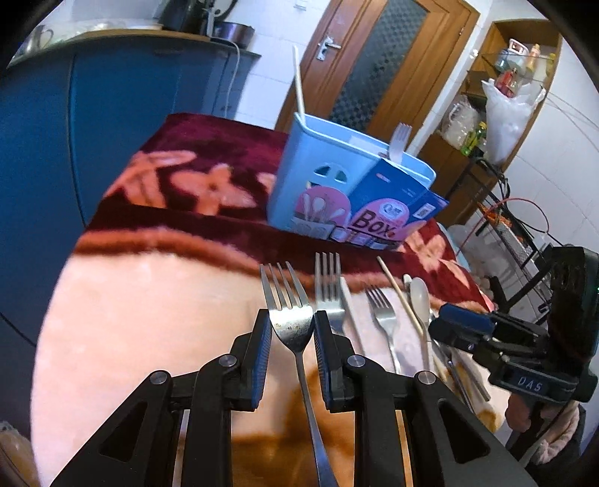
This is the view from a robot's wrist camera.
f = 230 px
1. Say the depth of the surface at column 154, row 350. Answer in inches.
around 4.6 in
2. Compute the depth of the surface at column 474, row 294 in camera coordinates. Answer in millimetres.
around 313 mm
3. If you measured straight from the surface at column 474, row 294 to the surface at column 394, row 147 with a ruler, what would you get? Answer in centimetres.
around 29.1 cm
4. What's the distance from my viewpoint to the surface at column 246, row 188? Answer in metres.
around 0.264 m
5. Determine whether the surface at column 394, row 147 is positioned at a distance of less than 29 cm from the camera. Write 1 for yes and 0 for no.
1
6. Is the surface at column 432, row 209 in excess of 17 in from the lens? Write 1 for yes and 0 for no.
0
